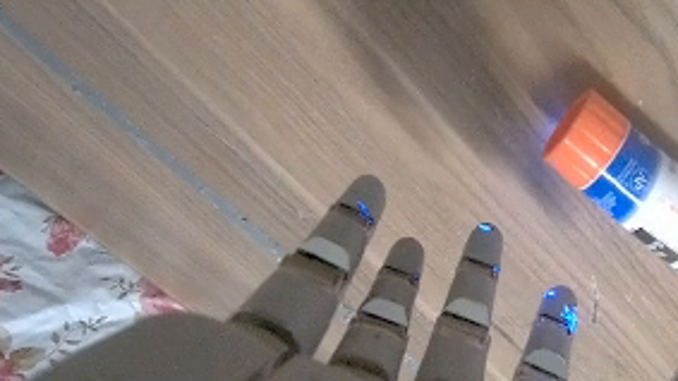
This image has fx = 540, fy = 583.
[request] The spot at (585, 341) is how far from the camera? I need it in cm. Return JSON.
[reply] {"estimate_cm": 26.2}
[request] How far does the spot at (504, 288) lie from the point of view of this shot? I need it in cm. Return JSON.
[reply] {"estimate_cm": 27.4}
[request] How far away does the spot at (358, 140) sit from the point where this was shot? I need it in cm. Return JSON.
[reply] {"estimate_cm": 26.5}
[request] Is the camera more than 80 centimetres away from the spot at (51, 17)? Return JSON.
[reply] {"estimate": false}
